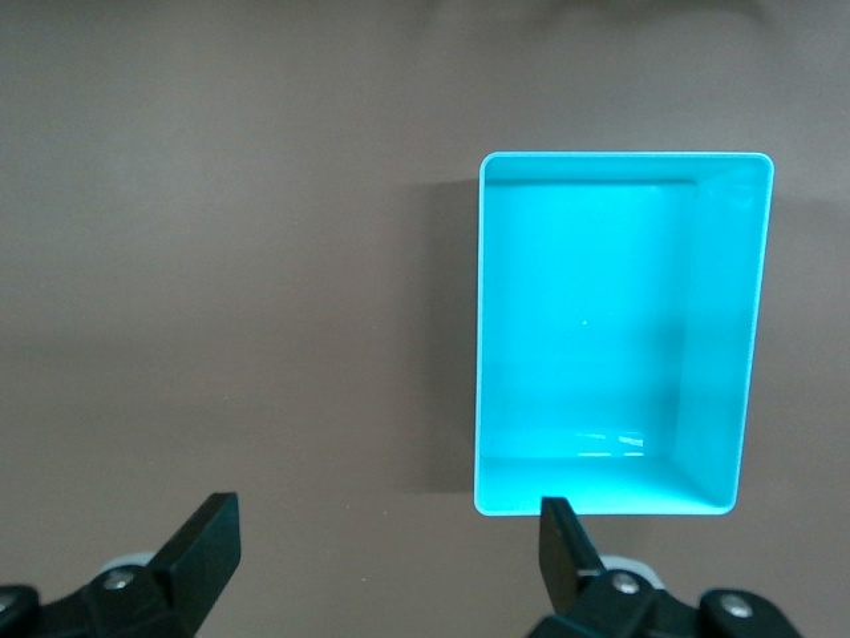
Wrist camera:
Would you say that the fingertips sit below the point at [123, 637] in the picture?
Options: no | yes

no

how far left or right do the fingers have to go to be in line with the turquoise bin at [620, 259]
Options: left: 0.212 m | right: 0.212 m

right: 0.212 m

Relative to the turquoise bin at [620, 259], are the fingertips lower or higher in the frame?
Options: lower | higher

lower

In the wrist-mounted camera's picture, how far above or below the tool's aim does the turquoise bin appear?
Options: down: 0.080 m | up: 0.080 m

up: 0.080 m

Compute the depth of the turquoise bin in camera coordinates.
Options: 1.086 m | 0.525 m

0.525 m

